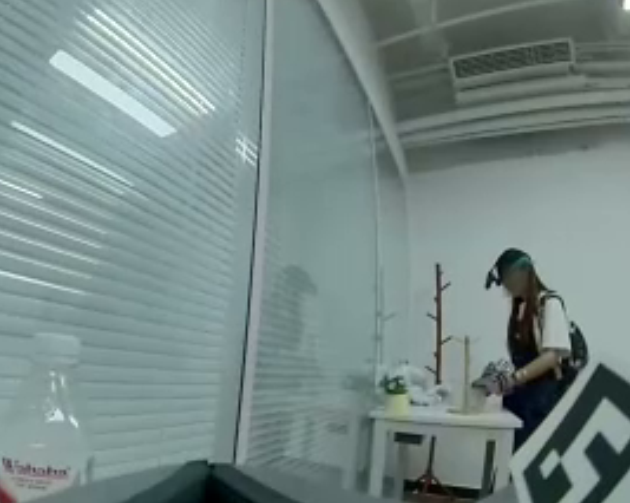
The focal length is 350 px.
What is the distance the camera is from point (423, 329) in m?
2.82

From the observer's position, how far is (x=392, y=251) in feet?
7.37

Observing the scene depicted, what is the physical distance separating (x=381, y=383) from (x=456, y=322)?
1358 mm

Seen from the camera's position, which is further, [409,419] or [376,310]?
[376,310]

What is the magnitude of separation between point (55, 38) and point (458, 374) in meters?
2.95

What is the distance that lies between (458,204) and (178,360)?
117.33 inches

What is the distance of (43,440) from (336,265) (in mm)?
1115

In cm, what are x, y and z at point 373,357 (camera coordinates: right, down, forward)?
(28.8, 48.9, 166.6)

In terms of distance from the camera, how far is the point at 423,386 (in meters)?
2.09

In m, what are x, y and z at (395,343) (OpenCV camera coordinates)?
(0.501, 0.550, 2.188)

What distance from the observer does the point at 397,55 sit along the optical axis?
9.568 feet

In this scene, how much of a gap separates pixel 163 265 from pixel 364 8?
2.85 m

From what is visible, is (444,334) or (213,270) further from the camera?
(444,334)

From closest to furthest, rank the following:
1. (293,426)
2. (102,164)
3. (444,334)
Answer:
(102,164)
(293,426)
(444,334)

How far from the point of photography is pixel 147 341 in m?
0.47

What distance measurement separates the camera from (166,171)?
1.769 feet

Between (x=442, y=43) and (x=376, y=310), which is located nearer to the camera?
(x=376, y=310)

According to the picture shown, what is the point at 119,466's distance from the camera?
39.3cm

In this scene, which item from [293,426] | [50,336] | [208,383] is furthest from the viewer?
[293,426]

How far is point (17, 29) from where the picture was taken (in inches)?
12.24

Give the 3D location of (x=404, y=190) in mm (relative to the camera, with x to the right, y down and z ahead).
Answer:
(738, -500, 3015)

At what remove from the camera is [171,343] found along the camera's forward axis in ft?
1.69

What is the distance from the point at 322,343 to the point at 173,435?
62.6 cm
